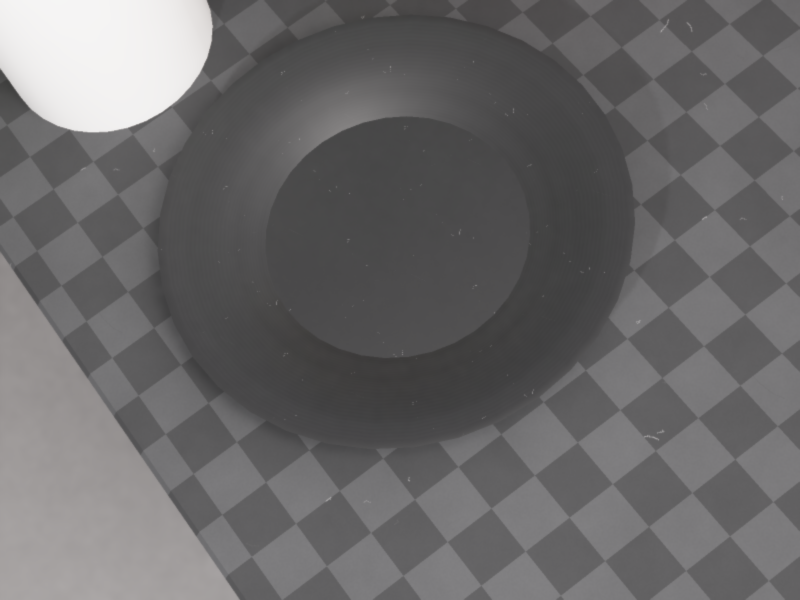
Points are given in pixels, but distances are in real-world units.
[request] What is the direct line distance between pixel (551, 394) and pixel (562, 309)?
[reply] 3.2 centimeters.
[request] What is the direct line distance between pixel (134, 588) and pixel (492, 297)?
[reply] 89.3 centimeters.
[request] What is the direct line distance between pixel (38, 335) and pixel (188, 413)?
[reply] 95.9 centimeters.
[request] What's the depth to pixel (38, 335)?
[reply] 147.2 centimeters.
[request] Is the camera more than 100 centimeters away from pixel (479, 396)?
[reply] No.
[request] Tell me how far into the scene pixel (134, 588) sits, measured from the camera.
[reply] 135.7 centimeters.
